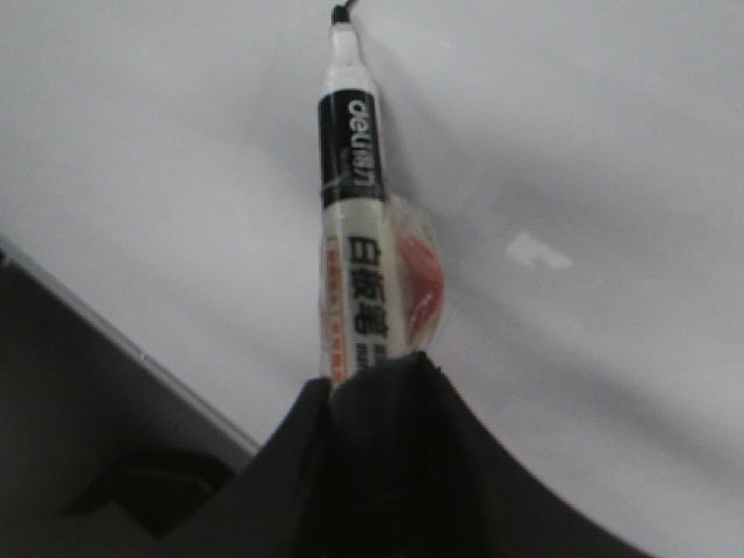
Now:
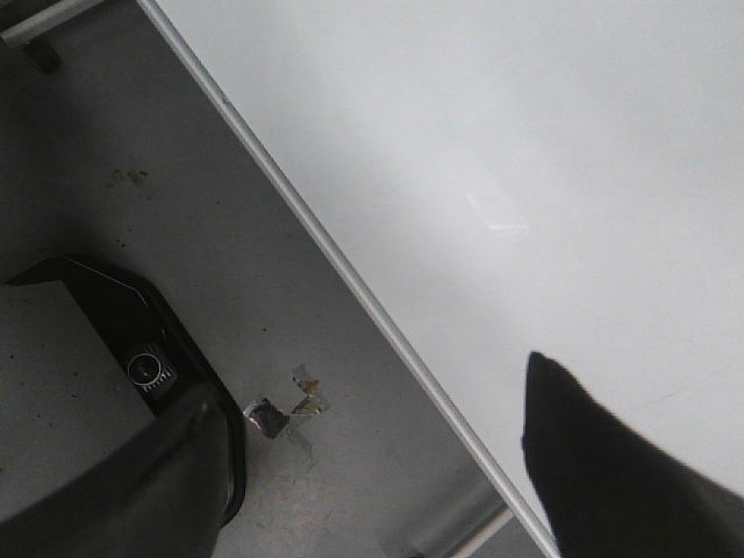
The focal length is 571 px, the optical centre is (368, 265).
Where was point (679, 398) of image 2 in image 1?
out of view
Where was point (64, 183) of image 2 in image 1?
[99, 385]
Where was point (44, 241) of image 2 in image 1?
[95, 453]
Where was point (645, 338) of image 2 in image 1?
out of view
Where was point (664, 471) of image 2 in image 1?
on the gripper
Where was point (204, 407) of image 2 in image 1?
on the gripper
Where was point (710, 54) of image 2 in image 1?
out of view
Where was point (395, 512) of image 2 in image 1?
out of view
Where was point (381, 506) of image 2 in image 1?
out of view
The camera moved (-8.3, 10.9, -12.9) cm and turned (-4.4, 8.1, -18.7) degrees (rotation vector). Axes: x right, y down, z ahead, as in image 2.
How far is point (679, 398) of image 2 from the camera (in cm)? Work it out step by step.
Match in image 1: out of view, so can't triangulate
Depth ≈ 32.6 cm
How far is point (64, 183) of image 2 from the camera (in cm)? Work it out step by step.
Match in image 1: (99, 385)
Lens distortion: small
With the camera's turn undone = (99, 385) rotated by (4.4, -8.1, 18.7) degrees = (-23, 236)
Parallax in x = -23 − 64 = -87 px
Pixels from centre = -23 − 368 = -391 px
Depth = (focal length × move right − pixels from centre × move ahead) / parallax = (571 × (-8.3) − (-391) × (-12.9)) / (-87) = (-4739.3 − 5043.9) / (-87) = -9783.2 / (-87) = 112.5 cm
